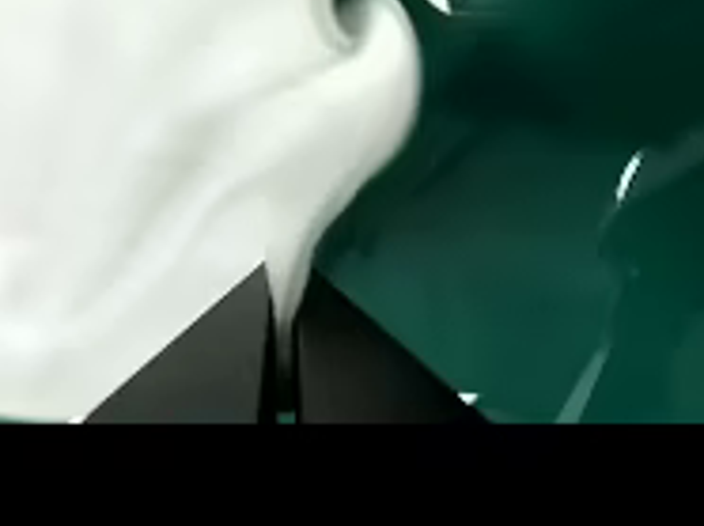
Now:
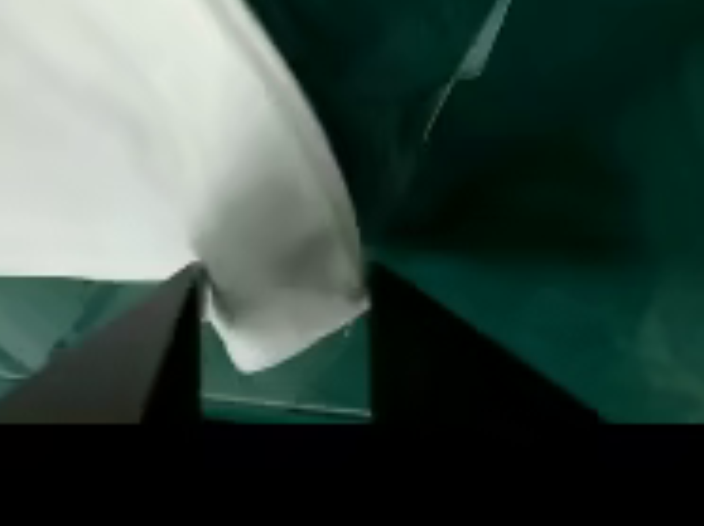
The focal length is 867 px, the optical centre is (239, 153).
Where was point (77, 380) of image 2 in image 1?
on the gripper
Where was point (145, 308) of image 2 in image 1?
on the gripper
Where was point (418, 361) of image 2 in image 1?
on the gripper
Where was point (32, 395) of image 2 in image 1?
on the gripper
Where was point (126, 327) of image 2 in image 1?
on the gripper
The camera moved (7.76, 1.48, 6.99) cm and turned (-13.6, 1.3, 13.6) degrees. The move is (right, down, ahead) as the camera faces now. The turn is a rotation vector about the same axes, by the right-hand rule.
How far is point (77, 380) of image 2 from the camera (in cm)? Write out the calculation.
Match in image 1: it moves with the camera, so can't triangulate
Estimated depth ≈ 11.6 cm
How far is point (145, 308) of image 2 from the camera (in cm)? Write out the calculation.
Match in image 1: it moves with the camera, so can't triangulate
Estimated depth ≈ 14.3 cm
